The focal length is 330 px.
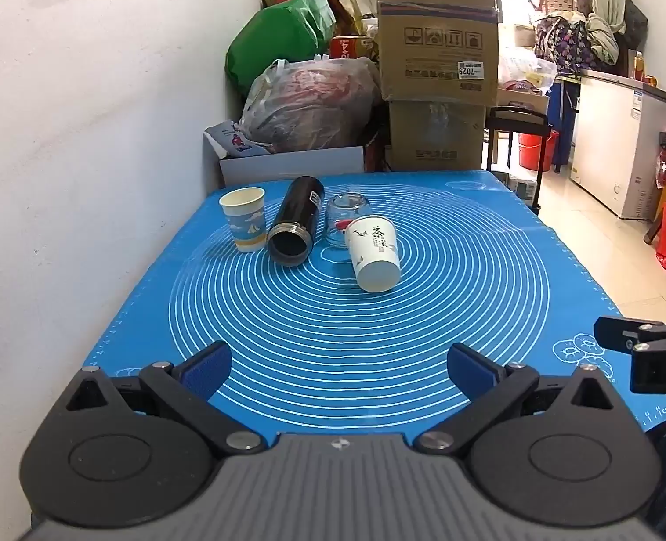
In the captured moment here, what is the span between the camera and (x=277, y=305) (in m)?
0.399

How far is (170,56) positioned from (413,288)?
0.685 metres

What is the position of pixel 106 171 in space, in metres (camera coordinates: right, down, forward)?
(-0.359, -0.153, 0.410)

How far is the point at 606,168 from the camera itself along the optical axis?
1458 mm

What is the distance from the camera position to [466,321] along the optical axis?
34.0cm

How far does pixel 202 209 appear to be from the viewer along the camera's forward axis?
27.20 inches

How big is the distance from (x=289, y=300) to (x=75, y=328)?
30.9 centimetres

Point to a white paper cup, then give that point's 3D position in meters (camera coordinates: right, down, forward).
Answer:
[375, 254], at (0.049, -0.018, 0.375)

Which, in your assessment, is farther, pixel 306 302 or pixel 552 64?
pixel 552 64

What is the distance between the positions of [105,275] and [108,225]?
0.254 feet

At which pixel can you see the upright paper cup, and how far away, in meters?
(244,219), 0.474 meters

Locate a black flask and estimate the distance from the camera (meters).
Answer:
[296,226], 0.437 meters

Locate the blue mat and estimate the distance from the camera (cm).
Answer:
(384, 358), 31.4 cm

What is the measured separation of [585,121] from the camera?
1.586 m

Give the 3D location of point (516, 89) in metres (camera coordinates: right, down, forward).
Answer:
(0.508, -0.503, 0.704)

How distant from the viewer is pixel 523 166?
209.7 cm

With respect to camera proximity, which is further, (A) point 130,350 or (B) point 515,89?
(B) point 515,89

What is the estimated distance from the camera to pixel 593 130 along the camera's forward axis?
4.977ft

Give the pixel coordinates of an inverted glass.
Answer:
[347, 217]

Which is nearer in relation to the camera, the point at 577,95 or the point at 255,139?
the point at 255,139

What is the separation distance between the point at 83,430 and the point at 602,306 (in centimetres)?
48.3

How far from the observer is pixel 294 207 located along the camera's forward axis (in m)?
0.478
